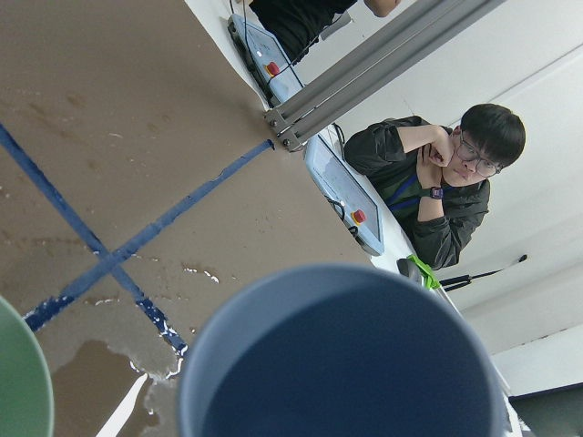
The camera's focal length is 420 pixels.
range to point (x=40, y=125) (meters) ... 0.283
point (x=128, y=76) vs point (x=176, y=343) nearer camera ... point (x=176, y=343)
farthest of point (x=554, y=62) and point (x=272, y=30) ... point (x=554, y=62)
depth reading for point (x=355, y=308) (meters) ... 0.167
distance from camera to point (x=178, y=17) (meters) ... 0.545
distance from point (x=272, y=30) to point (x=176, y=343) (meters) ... 1.315
